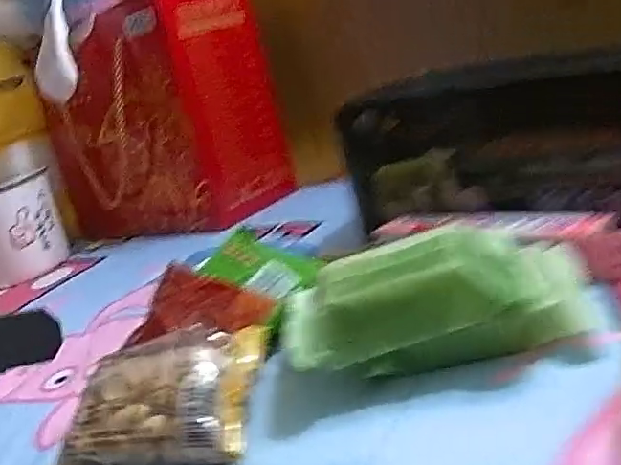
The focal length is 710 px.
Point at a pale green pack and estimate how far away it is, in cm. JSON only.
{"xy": [439, 309], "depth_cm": 24.0}
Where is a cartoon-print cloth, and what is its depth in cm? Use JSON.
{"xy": [420, 443], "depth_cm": 22.1}
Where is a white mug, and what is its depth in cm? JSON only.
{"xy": [9, 232], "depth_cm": 52.7}
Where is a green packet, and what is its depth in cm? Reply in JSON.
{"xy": [257, 266], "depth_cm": 31.3}
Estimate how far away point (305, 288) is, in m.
0.292
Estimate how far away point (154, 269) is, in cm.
46.7
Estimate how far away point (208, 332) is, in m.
0.272
